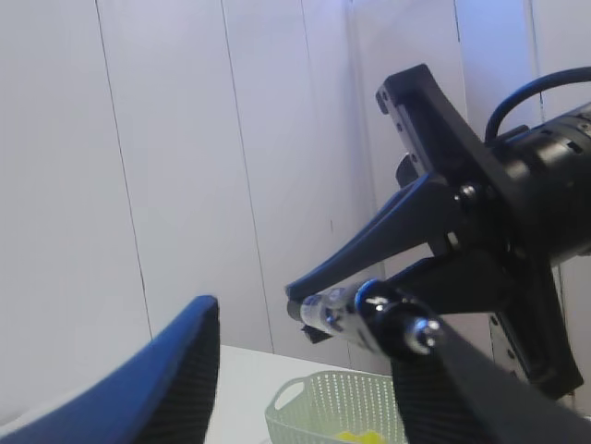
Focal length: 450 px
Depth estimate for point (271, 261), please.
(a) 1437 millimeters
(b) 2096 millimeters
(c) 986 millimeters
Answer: a
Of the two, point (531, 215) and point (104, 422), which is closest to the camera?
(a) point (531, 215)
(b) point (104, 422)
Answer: b
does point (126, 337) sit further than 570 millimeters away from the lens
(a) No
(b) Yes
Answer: b
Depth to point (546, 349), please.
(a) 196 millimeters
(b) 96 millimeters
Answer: a
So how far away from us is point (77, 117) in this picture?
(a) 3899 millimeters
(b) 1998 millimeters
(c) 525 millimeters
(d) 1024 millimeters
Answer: d
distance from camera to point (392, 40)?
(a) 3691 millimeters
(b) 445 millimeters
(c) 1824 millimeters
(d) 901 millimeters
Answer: c
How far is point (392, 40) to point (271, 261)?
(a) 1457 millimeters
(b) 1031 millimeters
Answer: b
